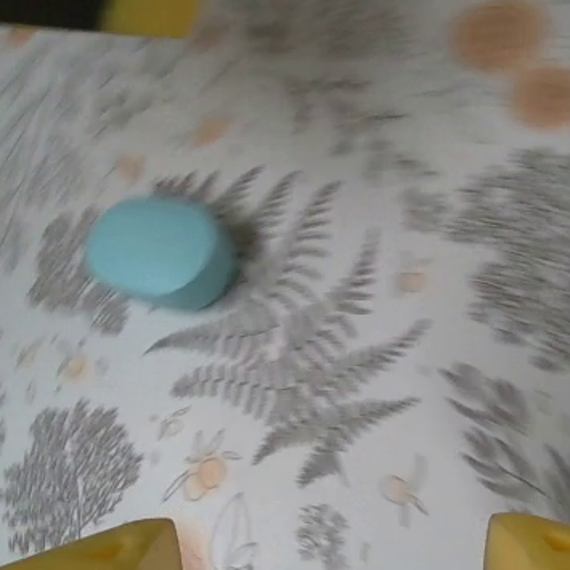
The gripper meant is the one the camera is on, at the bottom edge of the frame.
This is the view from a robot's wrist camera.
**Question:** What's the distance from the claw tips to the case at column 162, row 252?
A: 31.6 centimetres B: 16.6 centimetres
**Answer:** B: 16.6 centimetres

